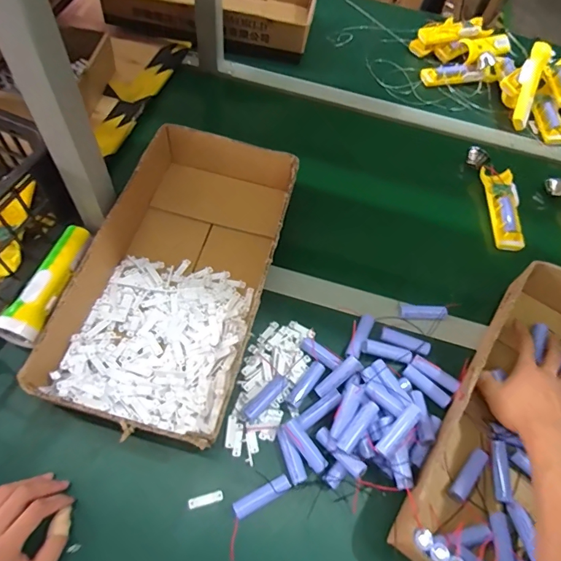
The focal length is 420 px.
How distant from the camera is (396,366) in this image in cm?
57.1

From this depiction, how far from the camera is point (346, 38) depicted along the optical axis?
962 mm

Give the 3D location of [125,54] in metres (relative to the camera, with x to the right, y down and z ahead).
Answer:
(-0.314, -0.457, 0.861)

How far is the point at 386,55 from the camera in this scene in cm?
95.9

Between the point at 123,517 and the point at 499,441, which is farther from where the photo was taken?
the point at 499,441

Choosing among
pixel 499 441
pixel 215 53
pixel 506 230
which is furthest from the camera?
pixel 215 53

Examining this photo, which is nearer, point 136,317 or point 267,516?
point 267,516

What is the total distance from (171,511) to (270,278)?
1.029 ft

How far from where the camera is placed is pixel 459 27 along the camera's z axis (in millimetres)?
932

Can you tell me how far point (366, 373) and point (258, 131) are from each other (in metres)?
0.72

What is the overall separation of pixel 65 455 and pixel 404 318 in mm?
456

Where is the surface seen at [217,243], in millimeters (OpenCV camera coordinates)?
(-95, -55, 643)

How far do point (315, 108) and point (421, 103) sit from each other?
229 millimetres

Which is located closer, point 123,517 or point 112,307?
point 123,517

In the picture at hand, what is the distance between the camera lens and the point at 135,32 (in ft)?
2.86

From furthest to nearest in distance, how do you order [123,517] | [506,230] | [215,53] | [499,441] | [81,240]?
1. [215,53]
2. [506,230]
3. [81,240]
4. [499,441]
5. [123,517]

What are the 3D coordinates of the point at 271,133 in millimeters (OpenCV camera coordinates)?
(-22, -355, 1027)

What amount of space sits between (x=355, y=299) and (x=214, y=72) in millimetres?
560

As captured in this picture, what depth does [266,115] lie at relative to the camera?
1014 mm

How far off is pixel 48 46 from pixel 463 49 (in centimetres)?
86.7

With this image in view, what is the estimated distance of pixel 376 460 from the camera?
49.5 centimetres

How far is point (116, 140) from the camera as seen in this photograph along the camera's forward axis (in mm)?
713

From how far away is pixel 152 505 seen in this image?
476mm
